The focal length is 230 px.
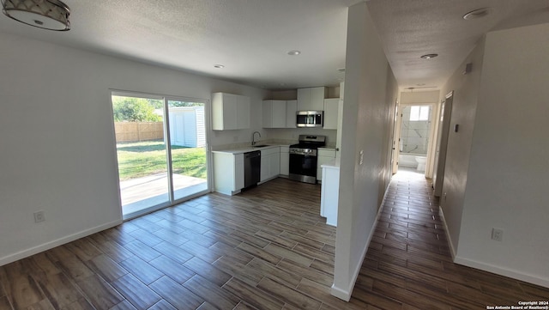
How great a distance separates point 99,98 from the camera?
3078mm

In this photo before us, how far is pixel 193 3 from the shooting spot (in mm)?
1693

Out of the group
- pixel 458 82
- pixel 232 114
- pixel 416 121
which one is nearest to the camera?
pixel 458 82

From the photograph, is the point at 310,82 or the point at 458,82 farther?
the point at 310,82

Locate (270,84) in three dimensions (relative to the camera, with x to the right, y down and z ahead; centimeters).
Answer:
(-10, -174, 558)

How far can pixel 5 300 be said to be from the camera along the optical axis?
6.48 feet

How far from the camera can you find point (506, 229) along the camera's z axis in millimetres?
2260

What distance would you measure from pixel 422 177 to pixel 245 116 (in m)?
5.17

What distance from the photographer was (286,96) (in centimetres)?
662

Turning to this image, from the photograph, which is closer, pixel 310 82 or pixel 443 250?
pixel 443 250

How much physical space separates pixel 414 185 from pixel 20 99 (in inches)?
280

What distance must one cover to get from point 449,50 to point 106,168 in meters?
4.78

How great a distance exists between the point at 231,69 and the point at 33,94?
8.35ft

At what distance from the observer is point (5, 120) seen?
238cm

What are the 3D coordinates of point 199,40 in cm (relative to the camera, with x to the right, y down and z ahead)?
(-83, -126, 250)

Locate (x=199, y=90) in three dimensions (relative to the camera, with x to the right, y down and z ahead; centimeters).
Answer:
(-150, -128, 451)

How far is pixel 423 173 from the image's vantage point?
6781 millimetres

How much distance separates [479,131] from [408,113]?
22.7ft

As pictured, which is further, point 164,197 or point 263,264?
point 164,197

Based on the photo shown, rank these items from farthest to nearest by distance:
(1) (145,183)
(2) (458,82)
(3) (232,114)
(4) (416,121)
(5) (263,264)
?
(4) (416,121)
(3) (232,114)
(1) (145,183)
(2) (458,82)
(5) (263,264)

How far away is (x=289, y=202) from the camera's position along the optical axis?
442 cm

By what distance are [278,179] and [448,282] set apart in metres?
4.27

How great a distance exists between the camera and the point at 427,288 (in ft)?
6.95
